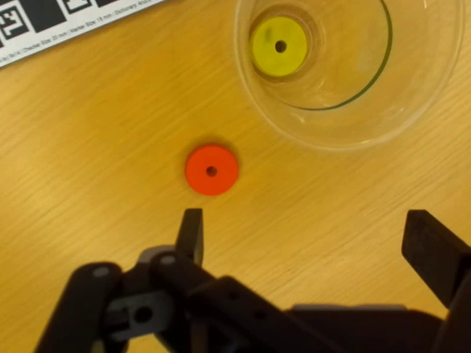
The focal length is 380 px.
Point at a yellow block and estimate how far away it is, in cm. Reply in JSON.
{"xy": [289, 56], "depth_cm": 24.2}
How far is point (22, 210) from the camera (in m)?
0.26
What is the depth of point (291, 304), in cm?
31.2
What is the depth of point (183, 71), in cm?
24.7
